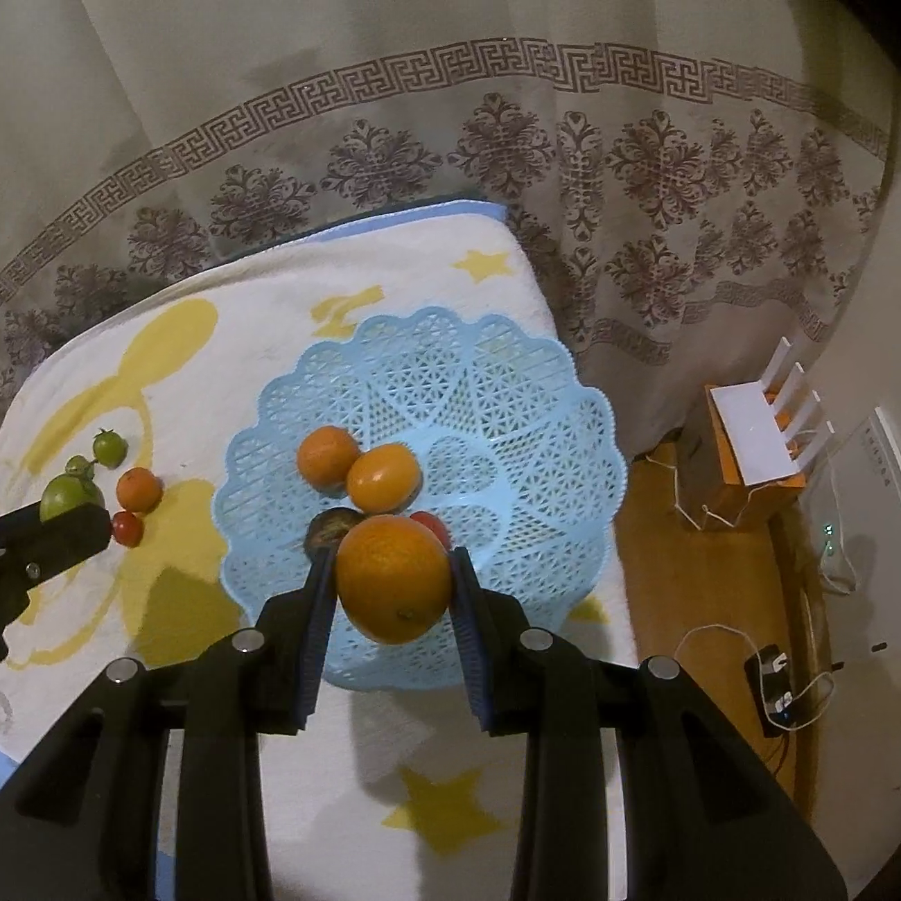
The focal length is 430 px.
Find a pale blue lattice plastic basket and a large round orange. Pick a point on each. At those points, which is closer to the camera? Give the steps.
Pale blue lattice plastic basket: at (518, 455), depth ≈ 24.5 cm
Large round orange: at (391, 561), depth ≈ 10.8 cm
Comparison: 10.8 < 24.5
Closer: large round orange
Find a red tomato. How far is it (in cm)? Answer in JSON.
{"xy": [125, 524], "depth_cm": 29.7}
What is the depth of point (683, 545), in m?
0.78
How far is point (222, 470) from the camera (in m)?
0.31
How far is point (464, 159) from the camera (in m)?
0.40
